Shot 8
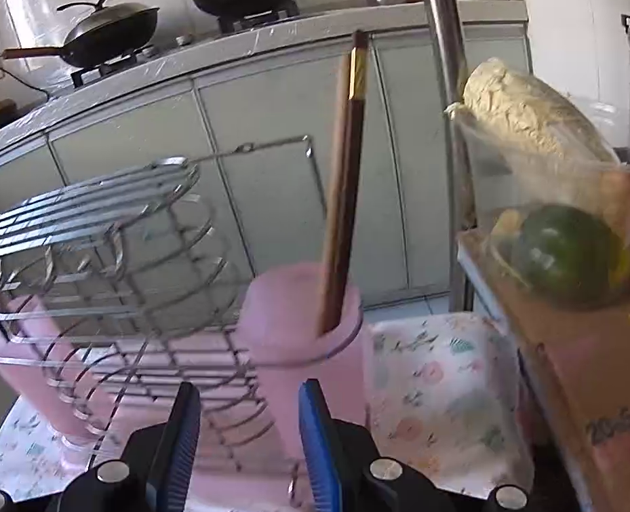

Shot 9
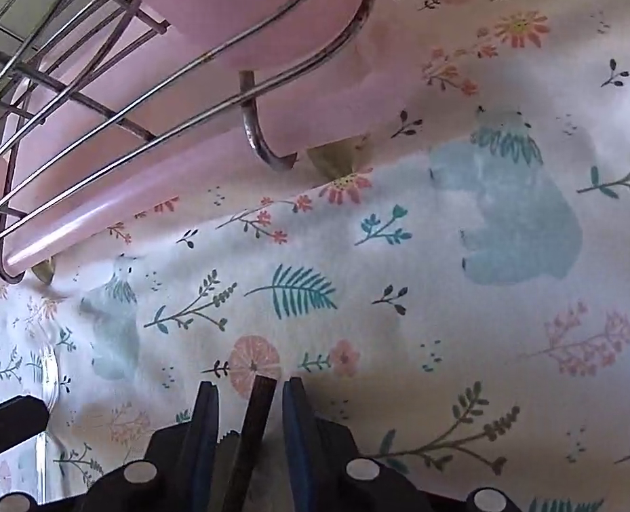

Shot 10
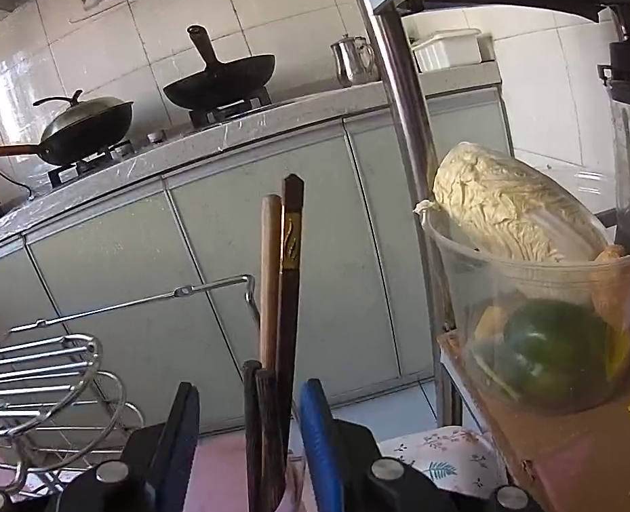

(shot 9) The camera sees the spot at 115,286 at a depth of 17 cm.
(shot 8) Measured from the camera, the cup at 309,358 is 18 cm away.
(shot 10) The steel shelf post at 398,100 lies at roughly 39 cm from the camera.
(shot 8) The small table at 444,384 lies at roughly 32 cm from the camera.
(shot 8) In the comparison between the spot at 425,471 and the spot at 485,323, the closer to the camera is the spot at 425,471.
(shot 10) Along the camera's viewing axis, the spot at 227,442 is 18 cm out.
